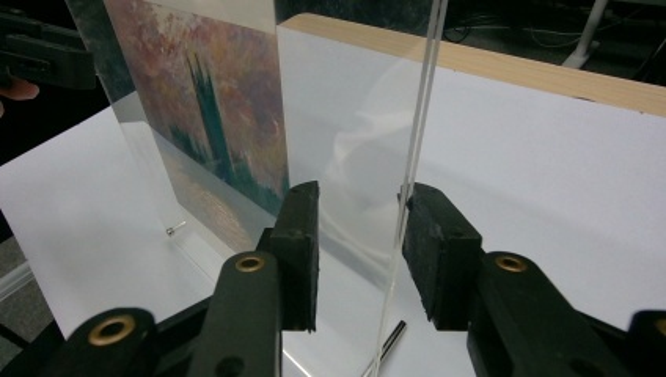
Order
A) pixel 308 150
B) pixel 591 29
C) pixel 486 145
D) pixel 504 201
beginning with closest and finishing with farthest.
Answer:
pixel 308 150 → pixel 504 201 → pixel 486 145 → pixel 591 29

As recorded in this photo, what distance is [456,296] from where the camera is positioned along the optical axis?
74mm

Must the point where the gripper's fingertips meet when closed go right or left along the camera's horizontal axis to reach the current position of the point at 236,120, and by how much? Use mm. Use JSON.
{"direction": "left", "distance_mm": 44}

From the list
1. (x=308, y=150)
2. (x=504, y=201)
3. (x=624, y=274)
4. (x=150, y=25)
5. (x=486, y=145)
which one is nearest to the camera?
(x=308, y=150)

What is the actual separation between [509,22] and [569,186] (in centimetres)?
186.0

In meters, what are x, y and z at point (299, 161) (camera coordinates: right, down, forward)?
(-0.010, -0.008, 0.100)

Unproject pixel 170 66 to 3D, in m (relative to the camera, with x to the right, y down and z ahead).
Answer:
(-0.070, -0.053, 0.148)

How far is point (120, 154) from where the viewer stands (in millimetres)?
440

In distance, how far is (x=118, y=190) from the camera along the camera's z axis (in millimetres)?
392

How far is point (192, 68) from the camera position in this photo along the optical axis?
0.433 ft

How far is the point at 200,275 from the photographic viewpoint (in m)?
0.30

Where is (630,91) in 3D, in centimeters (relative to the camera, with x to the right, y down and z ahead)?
(35.0, -11.3, 39.8)

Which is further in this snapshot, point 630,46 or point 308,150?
point 630,46

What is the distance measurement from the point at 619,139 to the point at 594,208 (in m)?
0.10

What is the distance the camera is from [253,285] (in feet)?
0.20

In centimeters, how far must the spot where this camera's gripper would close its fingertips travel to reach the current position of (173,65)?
10.2

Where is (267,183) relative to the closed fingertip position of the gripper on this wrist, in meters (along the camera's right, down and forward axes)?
(-0.034, -0.008, 0.018)

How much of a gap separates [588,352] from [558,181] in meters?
0.31

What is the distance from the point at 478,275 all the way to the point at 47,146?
600 millimetres

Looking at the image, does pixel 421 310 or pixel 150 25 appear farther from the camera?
pixel 421 310

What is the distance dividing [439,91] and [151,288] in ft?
1.25

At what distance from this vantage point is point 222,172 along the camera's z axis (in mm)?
171

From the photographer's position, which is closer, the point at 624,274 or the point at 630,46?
the point at 624,274

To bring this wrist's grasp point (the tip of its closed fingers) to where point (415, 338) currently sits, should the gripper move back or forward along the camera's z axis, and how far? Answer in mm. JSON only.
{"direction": "forward", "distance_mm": 126}

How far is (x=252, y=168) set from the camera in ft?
0.45

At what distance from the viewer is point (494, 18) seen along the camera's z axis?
1841 millimetres

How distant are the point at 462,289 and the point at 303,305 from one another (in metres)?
0.03
